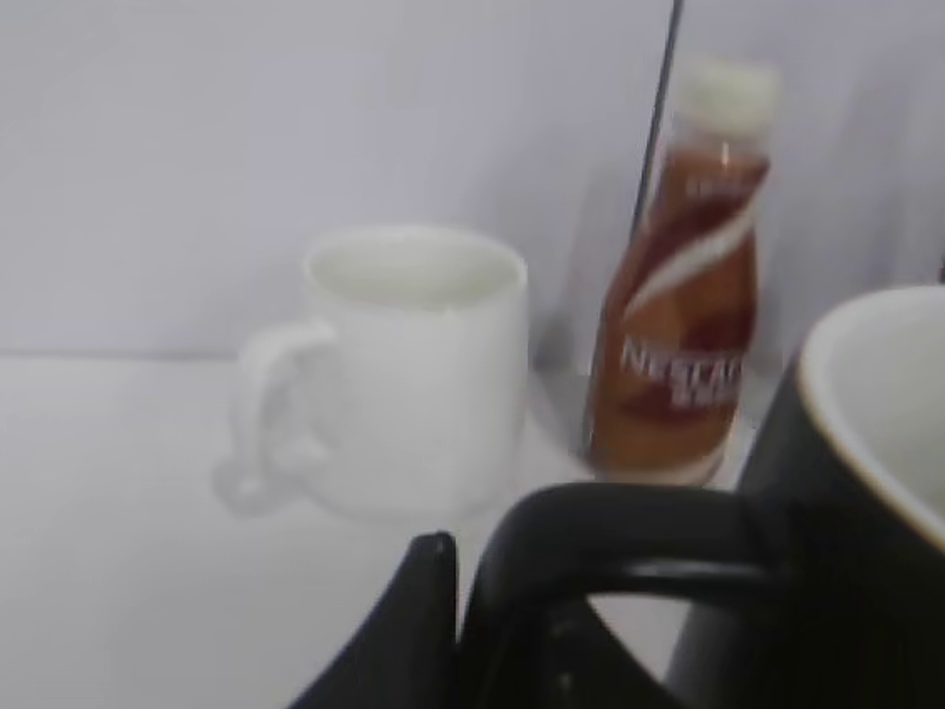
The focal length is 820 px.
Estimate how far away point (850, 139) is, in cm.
37.5
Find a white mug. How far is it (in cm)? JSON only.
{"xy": [381, 403], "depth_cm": 27.5}
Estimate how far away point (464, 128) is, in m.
0.358
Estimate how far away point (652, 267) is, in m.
0.293
